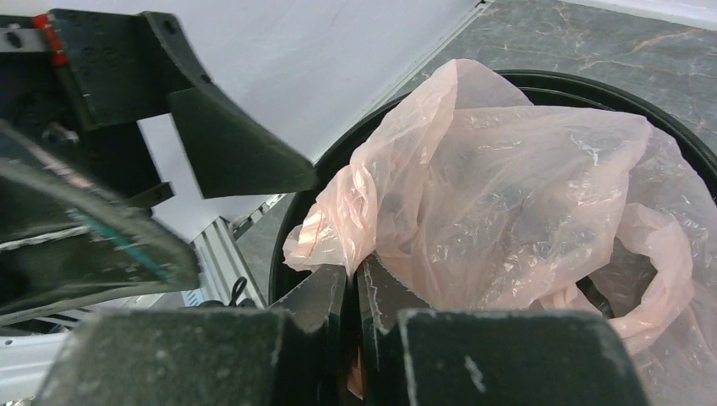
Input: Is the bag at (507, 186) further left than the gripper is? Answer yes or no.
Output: no
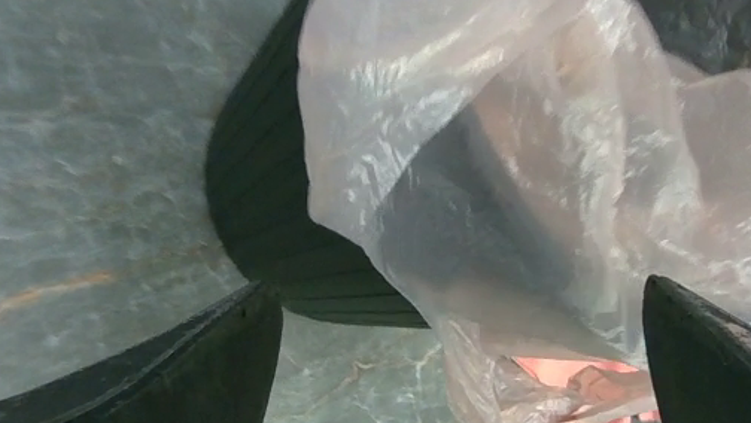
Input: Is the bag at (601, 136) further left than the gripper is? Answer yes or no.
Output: no
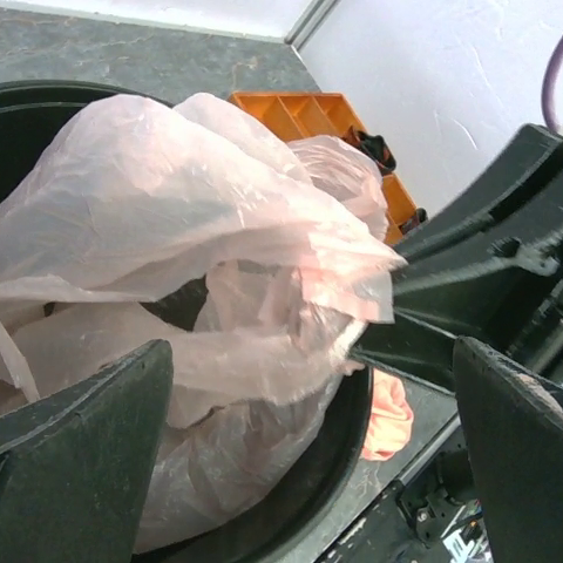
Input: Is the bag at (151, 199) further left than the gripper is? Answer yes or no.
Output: yes
